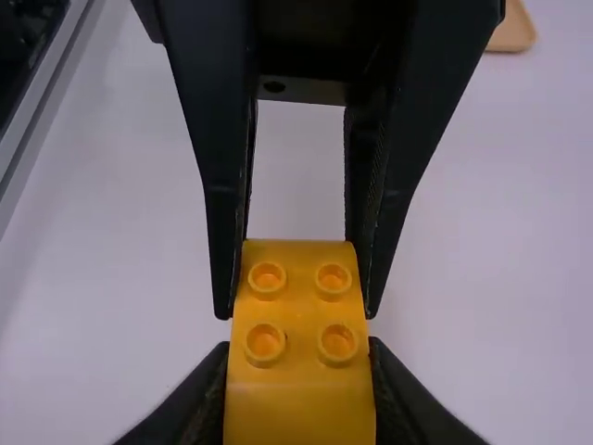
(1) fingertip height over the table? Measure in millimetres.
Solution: 178 millimetres
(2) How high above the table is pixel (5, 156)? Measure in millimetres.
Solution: 28 millimetres
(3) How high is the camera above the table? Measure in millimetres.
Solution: 278 millimetres
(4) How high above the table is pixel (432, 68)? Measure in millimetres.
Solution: 227 millimetres
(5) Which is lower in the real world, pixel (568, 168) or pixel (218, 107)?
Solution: pixel (568, 168)
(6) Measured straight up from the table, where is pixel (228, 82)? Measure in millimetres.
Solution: 226 millimetres
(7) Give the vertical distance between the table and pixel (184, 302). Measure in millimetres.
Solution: 0 millimetres
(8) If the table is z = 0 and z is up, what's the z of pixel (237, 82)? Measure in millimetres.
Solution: 226 millimetres
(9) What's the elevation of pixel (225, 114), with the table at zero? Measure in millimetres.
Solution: 221 millimetres
